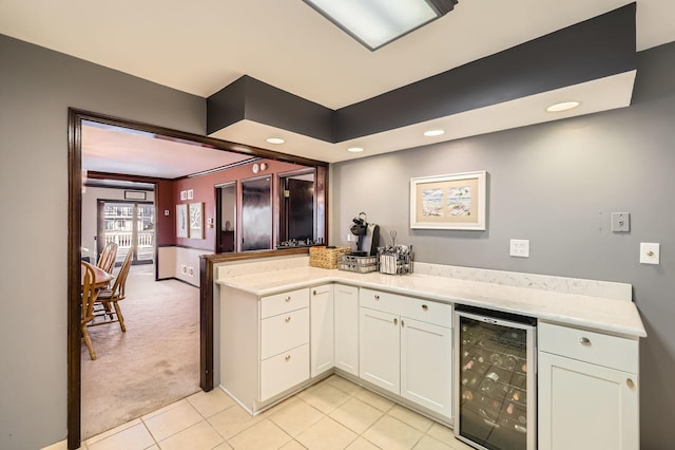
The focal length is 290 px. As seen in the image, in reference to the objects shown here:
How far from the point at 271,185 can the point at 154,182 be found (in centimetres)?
405

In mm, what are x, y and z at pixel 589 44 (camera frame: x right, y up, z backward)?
(1253, 895, -1466)

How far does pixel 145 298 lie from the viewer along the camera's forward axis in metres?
5.27

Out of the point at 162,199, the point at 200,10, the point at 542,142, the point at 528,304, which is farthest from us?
the point at 162,199

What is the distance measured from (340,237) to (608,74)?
2482 mm

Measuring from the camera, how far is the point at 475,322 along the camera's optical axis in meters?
1.79

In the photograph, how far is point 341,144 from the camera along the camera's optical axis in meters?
2.67

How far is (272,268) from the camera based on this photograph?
2.82 meters

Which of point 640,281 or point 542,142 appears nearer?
point 640,281

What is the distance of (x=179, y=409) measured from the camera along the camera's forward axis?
2184mm

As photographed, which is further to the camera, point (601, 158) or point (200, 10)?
point (601, 158)

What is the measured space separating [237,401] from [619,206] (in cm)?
292

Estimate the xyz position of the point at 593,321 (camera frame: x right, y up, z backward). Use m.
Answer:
(1.22, -0.46, -1.40)

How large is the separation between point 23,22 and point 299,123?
1556mm

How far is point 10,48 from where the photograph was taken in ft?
5.24

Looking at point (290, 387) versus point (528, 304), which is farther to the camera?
point (290, 387)

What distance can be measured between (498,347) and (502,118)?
4.79 ft

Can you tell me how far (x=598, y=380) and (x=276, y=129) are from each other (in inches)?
94.3

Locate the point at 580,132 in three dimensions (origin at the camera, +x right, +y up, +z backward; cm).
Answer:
(158, 60, -191)

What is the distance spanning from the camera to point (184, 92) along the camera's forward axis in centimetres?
225

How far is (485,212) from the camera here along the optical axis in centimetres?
230

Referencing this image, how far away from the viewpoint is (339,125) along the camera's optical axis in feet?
8.57

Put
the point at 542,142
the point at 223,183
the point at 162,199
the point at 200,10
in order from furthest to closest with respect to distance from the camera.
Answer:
the point at 162,199, the point at 223,183, the point at 542,142, the point at 200,10
